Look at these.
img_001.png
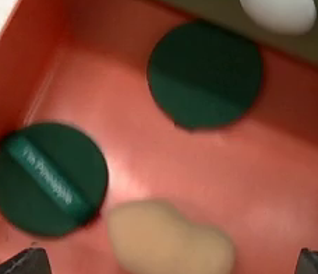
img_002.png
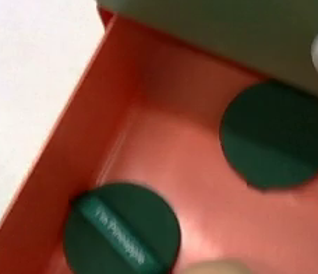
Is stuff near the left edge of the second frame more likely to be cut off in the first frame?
yes
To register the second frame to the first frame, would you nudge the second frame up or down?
up
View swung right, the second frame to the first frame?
yes
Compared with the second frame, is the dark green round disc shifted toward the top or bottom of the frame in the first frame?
top
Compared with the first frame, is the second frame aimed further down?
no
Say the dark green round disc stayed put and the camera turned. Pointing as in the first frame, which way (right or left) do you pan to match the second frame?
left
